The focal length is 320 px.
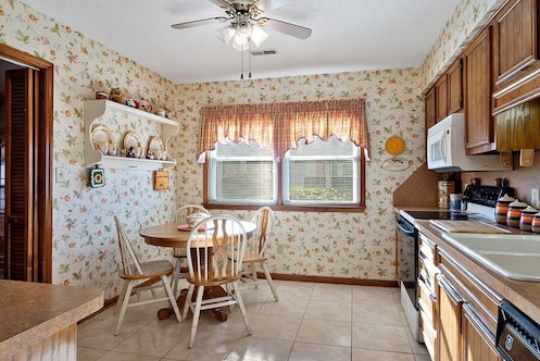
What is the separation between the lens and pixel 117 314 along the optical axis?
9.26 ft

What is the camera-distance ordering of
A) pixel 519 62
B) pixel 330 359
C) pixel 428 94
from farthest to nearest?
pixel 428 94, pixel 330 359, pixel 519 62

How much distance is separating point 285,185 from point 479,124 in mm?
2254

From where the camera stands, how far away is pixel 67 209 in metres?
2.70

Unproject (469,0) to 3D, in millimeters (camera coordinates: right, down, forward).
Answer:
(1271, -1142, 2006)

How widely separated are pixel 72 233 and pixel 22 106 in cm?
107

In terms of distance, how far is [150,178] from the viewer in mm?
3746

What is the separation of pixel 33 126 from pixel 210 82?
81.7 inches

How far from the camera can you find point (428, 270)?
2.08m

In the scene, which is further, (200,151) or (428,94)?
(200,151)

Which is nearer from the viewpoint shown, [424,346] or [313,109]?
[424,346]

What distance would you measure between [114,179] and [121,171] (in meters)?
0.13

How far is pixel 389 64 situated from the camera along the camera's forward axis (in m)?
3.43

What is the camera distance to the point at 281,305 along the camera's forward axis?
3.09m

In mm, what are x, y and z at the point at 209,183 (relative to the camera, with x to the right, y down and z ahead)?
(-771, 35, 4141)

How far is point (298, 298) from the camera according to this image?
3262mm

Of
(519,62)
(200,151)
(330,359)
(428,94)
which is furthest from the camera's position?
(200,151)

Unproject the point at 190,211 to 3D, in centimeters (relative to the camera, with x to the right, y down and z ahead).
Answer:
(-102, 40, 420)

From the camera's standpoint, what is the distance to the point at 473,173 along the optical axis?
283 cm

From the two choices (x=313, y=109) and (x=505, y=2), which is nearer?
(x=505, y=2)

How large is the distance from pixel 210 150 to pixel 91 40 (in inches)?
64.4

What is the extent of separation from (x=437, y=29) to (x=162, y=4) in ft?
7.09

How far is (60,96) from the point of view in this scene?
2652mm
